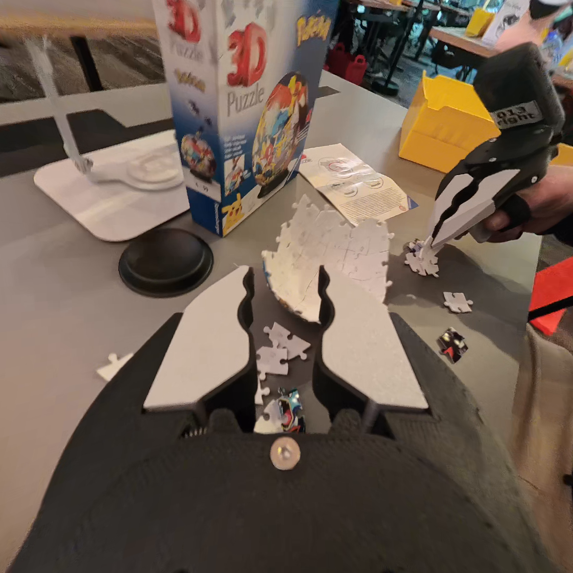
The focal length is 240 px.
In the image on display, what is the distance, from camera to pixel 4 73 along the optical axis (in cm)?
173.6

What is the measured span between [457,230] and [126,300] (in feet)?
1.09

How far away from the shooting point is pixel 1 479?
0.15 meters

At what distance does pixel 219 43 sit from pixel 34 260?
25.1cm

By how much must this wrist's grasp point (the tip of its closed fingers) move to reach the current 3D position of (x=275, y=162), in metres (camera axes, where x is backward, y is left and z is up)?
(-0.165, 0.014, 0.148)

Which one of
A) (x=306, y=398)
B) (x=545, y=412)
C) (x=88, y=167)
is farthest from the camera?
(x=88, y=167)

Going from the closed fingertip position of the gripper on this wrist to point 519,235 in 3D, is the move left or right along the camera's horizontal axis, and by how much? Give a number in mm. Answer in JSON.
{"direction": "right", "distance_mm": 294}

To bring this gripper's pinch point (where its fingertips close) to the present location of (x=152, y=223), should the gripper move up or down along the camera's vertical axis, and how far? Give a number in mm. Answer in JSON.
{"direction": "up", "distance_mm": 62}

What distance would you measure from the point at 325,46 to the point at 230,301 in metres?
0.33

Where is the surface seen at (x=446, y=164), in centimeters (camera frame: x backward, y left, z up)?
(-47.8, -31.8, 24.2)

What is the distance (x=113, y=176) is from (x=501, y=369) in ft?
1.64

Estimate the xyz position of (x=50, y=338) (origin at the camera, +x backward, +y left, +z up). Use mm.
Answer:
(-196, 192, -42)

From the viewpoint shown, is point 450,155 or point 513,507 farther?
point 450,155

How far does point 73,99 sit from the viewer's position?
0.41 metres

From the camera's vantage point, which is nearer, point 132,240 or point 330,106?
point 132,240

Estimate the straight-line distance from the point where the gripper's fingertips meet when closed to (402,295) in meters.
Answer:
0.20

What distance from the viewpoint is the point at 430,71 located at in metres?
4.23

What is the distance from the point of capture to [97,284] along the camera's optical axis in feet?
0.75

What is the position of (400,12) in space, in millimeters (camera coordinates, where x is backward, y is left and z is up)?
(-3062, -1446, 3492)

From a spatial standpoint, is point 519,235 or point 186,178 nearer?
point 186,178

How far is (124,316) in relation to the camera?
216 mm

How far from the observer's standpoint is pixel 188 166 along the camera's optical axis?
234 mm

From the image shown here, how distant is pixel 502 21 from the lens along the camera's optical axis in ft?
4.20

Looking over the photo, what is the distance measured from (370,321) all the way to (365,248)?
0.17 meters

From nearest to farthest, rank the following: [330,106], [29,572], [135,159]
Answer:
[29,572]
[135,159]
[330,106]

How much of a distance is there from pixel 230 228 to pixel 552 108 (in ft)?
1.15

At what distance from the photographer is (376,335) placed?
82 millimetres
